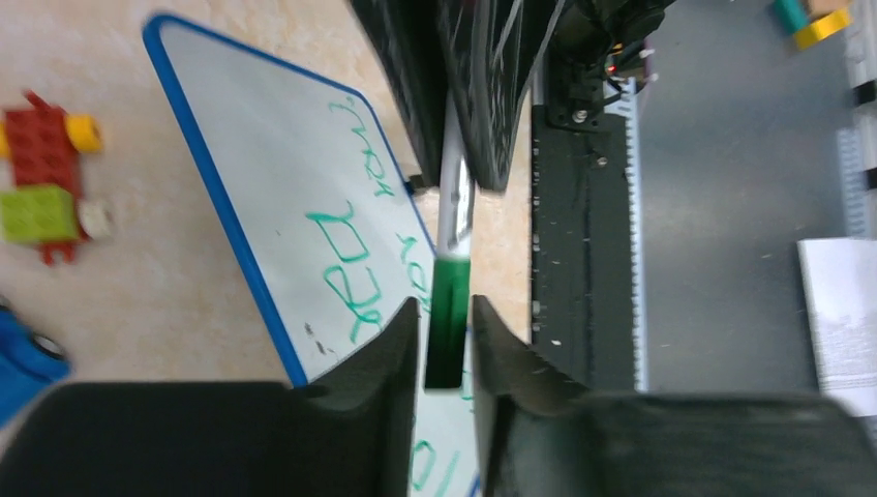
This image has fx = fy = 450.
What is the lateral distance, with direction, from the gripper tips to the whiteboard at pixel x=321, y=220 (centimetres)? left 7.0cm
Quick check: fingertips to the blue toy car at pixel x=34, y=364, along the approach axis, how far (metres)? 0.044m
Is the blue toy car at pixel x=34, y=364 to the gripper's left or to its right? left
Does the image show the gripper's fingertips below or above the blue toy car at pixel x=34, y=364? above
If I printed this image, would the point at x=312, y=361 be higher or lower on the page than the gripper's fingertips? lower
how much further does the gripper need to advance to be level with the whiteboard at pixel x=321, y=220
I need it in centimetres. 9.1cm
